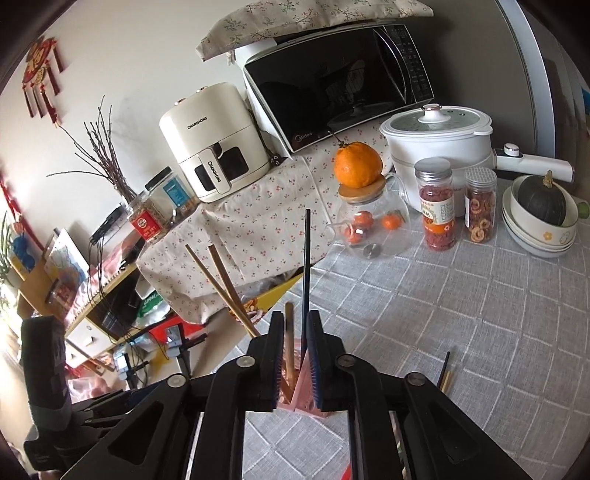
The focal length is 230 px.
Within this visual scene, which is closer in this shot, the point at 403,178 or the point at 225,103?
the point at 403,178

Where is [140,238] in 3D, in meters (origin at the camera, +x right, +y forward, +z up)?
(-0.515, 0.619, 0.070)

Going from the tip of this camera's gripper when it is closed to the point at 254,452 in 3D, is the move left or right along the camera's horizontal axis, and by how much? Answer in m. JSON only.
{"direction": "left", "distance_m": 0.060}

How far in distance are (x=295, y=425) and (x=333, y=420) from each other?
0.05 metres

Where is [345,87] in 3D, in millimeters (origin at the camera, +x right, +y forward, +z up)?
(113, 407, 398)

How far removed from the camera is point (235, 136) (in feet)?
1.59

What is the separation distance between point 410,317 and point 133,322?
97.7cm

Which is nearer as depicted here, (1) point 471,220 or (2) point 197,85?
(1) point 471,220

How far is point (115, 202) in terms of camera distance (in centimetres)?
71.0

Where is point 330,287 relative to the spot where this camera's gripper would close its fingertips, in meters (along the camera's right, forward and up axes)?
(0.058, 0.265, -0.012)

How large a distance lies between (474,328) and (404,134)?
31.2 cm

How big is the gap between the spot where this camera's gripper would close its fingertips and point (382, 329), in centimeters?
21.3

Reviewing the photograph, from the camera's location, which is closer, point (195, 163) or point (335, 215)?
point (195, 163)

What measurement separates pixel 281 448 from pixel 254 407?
256 millimetres

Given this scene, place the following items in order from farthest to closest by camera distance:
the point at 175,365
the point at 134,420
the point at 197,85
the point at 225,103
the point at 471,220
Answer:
the point at 175,365 → the point at 197,85 → the point at 225,103 → the point at 471,220 → the point at 134,420

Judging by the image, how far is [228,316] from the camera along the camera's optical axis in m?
0.86

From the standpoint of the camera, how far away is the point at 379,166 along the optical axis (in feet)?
1.02

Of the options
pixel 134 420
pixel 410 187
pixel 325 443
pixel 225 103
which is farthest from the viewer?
pixel 225 103

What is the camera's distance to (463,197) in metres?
0.29

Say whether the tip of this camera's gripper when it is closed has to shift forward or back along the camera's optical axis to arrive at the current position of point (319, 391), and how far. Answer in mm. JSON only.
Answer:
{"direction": "back", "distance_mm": 64}

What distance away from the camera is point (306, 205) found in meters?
0.60

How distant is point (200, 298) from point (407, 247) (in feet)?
2.06

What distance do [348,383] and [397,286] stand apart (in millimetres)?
299

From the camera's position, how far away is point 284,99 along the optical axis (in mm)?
400

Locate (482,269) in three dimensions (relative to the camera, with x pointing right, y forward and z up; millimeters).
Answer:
(290, 266, -15)

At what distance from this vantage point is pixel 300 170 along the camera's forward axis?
533 mm

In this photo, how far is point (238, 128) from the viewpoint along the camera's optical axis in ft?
1.58
